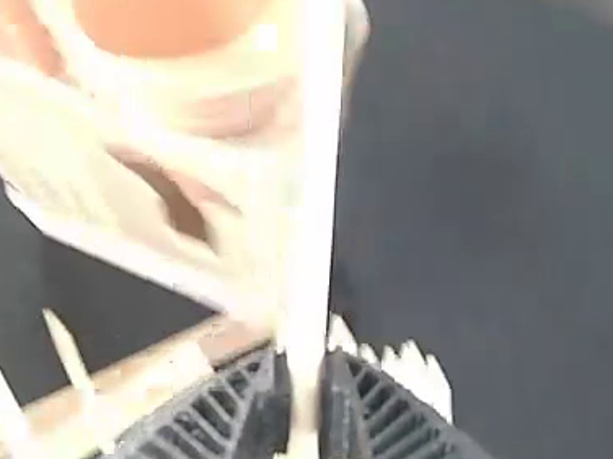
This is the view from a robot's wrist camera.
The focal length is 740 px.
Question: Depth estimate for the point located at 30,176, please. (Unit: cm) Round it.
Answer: From where the picture was taken, the point located at 30,176 is about 31cm away.

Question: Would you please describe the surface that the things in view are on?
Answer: They are on a dark, plain surface.

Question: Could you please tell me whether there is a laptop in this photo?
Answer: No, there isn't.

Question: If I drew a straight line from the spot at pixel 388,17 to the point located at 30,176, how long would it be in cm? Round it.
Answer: The distance of the spot at pixel 388,17 from the point located at 30,176 is about 21cm.

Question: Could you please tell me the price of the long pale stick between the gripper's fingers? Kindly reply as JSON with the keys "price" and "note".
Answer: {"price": null, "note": "The price can't be told from the photo."}

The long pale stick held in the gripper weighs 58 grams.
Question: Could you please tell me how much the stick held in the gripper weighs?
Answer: The stick held in the gripper weighs 58 grams.

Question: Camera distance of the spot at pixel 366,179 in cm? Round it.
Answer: The image puts the spot at pixel 366,179 at a depth of 38cm.

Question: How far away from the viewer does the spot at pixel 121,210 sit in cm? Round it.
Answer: The image puts the spot at pixel 121,210 at a depth of 31cm.

